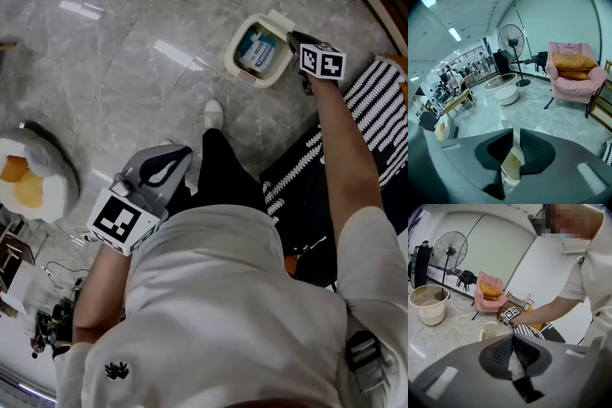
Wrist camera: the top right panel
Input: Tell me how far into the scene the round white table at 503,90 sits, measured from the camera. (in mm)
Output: 1231 mm
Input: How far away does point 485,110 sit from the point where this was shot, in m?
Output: 1.275 m
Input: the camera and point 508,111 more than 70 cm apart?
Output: yes
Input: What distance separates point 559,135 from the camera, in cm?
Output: 47.9 cm
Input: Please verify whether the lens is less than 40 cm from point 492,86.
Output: no
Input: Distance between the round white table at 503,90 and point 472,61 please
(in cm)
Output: 635.2 cm
